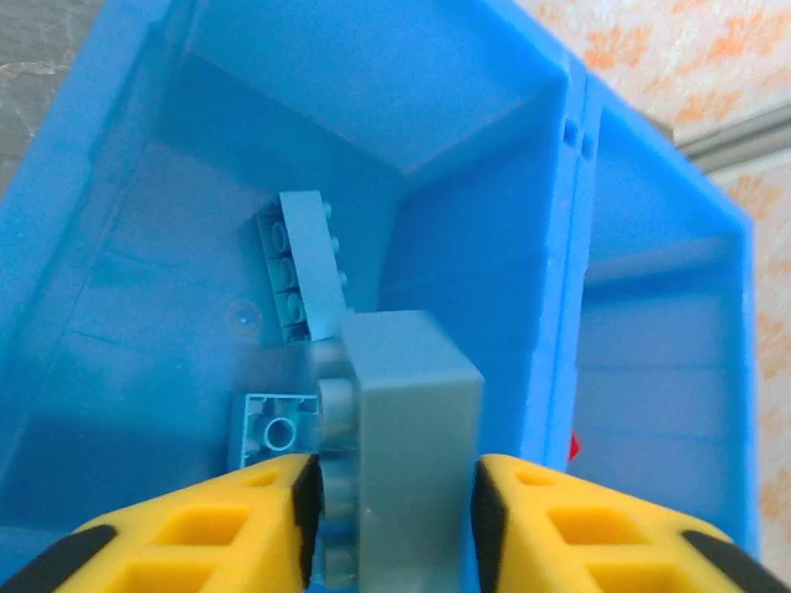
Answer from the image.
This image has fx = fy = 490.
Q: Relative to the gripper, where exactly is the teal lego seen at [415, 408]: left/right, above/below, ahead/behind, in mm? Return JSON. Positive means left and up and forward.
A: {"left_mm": -3, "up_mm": 22, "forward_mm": -7}
